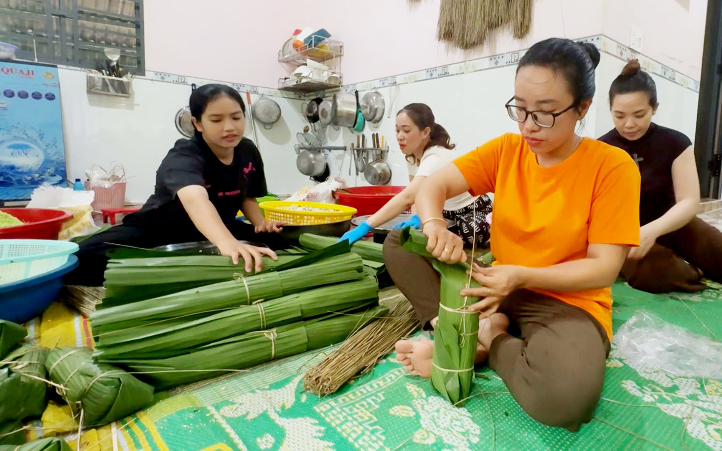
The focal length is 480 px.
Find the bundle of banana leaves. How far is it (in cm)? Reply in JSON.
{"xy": [233, 323], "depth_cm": 106.8}
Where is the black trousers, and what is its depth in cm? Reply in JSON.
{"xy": [148, 239], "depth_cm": 157.1}
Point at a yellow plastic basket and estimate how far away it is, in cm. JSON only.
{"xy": [306, 216], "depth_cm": 180.2}
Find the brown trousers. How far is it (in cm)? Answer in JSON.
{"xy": [530, 344], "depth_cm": 99.0}
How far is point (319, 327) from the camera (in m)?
1.175
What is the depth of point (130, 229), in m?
1.566
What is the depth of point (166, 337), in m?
1.004
